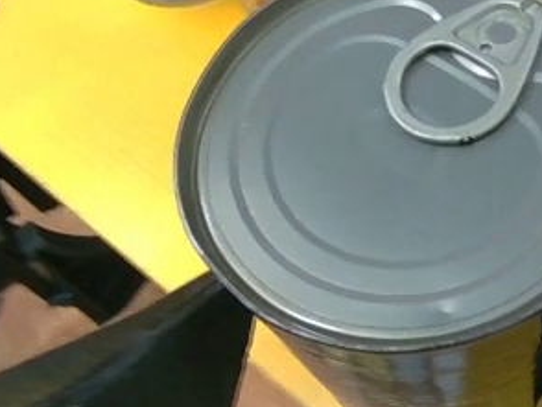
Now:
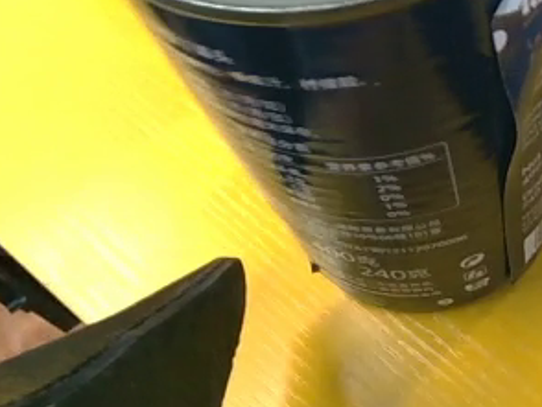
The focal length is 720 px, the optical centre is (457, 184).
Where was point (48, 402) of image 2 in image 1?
on the gripper
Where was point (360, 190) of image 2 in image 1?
moved
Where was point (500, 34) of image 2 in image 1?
moved
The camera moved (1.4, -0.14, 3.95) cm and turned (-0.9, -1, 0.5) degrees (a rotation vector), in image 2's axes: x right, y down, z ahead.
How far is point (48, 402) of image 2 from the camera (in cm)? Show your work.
In image 1: it moves with the camera, so can't triangulate
Depth by eye ≈ 8.1 cm
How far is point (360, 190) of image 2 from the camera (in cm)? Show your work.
In image 1: it moved, so can't triangulate
Depth by eye ≈ 11.3 cm
